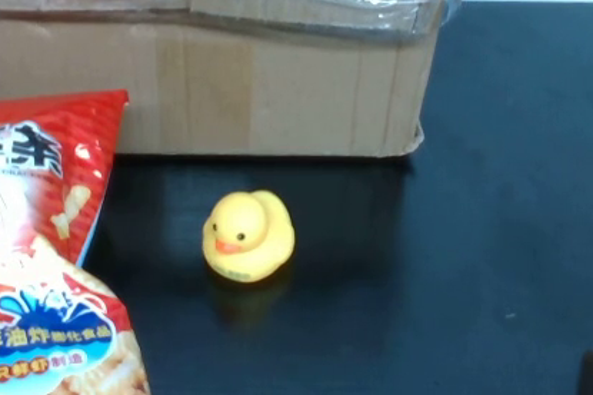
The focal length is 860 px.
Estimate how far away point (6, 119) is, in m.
0.41
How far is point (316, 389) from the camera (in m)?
0.40
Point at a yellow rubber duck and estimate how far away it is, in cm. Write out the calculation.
Position in the image: (249, 235)
Opposite edges: (203, 236), (293, 236)
Apparent size = 293 - 203 = 90 px
True size: about 4.5 cm
Depth = focal length * true size / apparent size = 860 * 4.5 / 90 = 43.0 cm
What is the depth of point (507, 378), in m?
0.41
